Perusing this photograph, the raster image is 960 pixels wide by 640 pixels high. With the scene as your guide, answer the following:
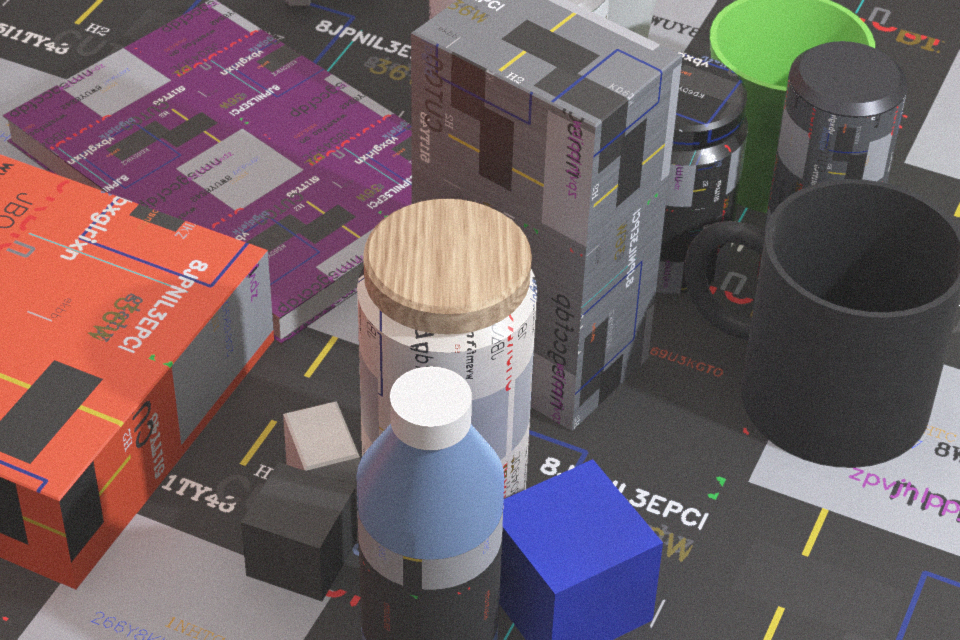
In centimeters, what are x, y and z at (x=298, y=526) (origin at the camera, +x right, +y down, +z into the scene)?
(-7.6, 8.6, 85.5)

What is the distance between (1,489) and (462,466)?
0.209 m

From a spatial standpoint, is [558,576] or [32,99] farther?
[32,99]

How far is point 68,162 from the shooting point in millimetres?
1044

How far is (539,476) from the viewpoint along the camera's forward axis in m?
0.925

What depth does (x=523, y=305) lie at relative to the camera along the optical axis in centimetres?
80.8

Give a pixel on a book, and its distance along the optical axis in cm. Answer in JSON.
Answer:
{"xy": [233, 149], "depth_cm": 105.4}

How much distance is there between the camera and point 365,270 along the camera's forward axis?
0.800 m

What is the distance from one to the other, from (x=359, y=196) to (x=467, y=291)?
9.97 inches

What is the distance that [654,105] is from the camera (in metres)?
0.852

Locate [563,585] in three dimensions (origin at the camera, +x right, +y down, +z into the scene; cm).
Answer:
(3.3, 10.5, 81.6)

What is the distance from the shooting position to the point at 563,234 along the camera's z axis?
86.8 cm

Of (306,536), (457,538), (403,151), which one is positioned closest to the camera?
(457,538)

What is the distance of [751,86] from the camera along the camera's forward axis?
3.249ft

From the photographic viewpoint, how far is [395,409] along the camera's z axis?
750 mm

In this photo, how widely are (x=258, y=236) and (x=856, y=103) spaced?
29.8cm

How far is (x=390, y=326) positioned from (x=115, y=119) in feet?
1.081
